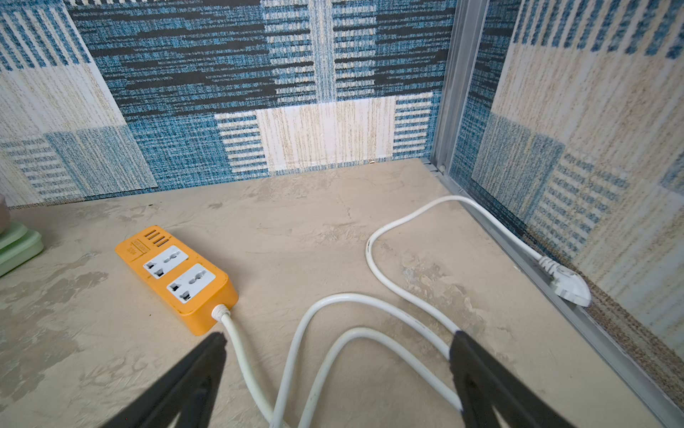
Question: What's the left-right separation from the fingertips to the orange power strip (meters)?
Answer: Left 0.143 m

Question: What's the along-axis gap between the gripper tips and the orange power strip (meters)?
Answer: 0.117 m

